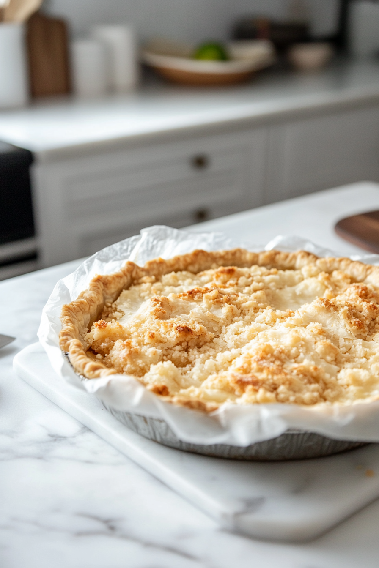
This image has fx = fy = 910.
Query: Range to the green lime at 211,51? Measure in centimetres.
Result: That's 220.2 centimetres.
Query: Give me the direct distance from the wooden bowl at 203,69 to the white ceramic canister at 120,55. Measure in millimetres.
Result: approx 204 millimetres
